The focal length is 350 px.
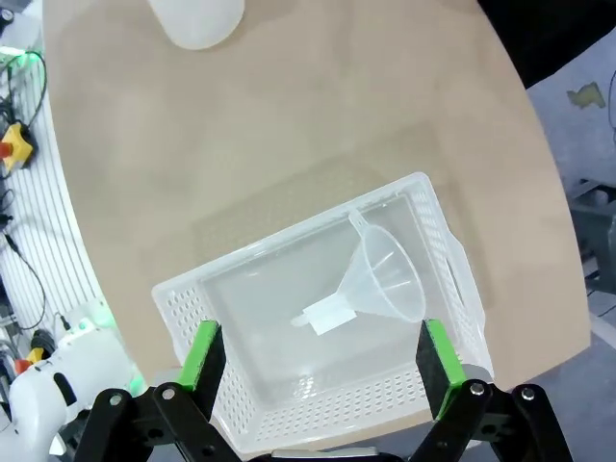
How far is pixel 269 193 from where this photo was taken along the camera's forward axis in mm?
375

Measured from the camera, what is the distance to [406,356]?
1.215 feet

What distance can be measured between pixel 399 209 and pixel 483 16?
0.255m

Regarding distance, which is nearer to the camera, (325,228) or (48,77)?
(325,228)

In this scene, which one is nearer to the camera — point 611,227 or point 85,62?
point 85,62

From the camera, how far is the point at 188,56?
1.219 ft

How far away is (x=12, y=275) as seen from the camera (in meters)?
0.644

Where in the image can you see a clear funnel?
[380,283]

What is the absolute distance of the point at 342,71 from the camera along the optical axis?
13.66 inches

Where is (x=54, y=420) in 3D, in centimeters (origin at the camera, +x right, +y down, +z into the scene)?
(-39.9, 28.7, 38.0)

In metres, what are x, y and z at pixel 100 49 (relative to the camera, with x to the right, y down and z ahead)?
(-0.306, -0.271, 0.390)

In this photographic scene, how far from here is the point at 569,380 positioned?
3.646 ft

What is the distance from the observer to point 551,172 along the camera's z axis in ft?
1.059

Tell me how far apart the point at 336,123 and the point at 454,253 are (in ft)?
0.592

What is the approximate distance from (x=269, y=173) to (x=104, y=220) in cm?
24.2

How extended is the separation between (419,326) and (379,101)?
0.812ft

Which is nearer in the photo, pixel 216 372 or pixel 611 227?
pixel 216 372

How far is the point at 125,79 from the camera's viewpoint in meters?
0.388
